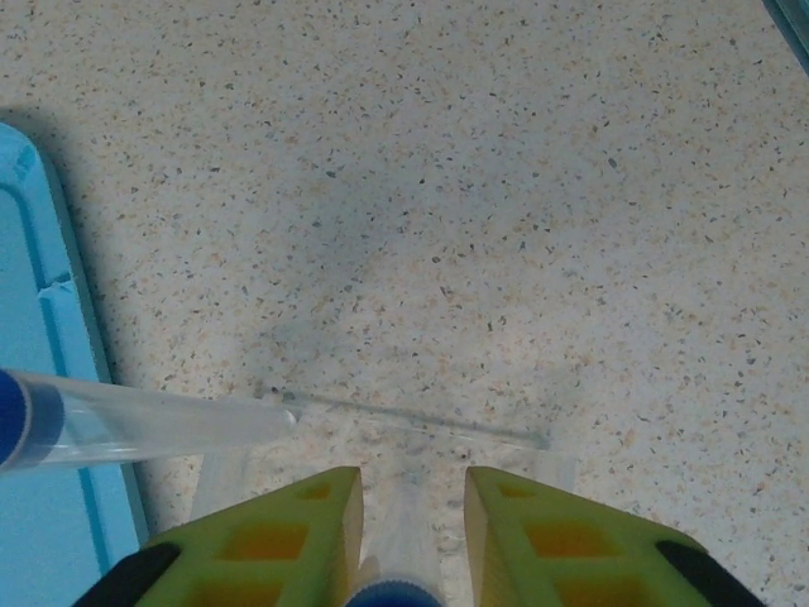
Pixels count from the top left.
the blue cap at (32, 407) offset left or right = left: 2in
